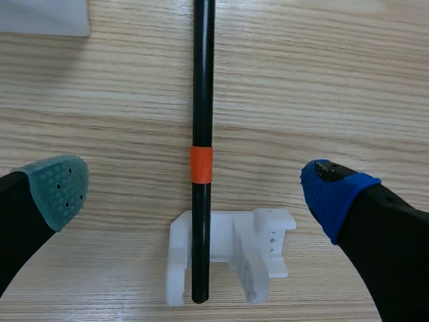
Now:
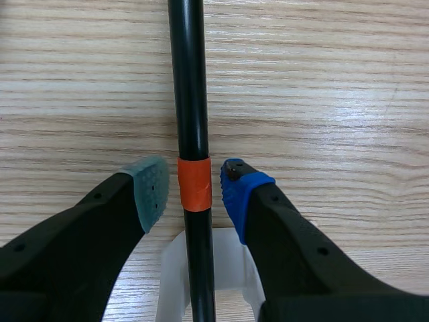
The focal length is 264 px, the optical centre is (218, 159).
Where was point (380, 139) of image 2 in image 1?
[333, 147]
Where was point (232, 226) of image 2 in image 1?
[224, 210]
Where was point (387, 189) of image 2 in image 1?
hidden
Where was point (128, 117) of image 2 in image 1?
[155, 120]
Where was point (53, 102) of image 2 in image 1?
[104, 106]
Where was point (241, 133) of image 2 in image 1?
[234, 137]
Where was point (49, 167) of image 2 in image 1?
[92, 153]
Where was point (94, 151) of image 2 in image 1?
[127, 144]
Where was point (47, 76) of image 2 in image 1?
[103, 88]
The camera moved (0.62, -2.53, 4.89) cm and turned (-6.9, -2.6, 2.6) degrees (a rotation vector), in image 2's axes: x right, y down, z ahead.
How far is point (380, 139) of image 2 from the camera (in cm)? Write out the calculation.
In image 1: (333, 147)
Lens distortion: small
Corrected for the turn = (333, 147) rotated by (6.9, 2.6, -2.6) degrees = (348, 108)
Shift in x = 348 - 380 = -32 px
Pixels from centre = 348 - 218 = 130 px
Depth = (focal length * move right - pixels from centre * move ahead) / shift = (264 * 0.62 - 130 * 4.89) / (-32) = (163.68 - 635.7) / (-32) = -472.02 / (-32) = 14.8 cm
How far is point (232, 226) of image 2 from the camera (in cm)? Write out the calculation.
In image 1: (224, 210)
Lens distortion: small
Corrected for the turn = (224, 210) rotated by (6.9, 2.6, -2.6) degrees = (237, 177)
Shift in y = 177 - 226 = -49 px
Pixels from centre = 177 - 159 = 18 px
Depth = (focal length * move down - pixels from centre * move ahead) / shift = (264 * (-2.53) - 18 * 4.89) / (-49) = (-667.92 - 88.02) / (-49) = -755.94 / (-49) = 15.4 cm
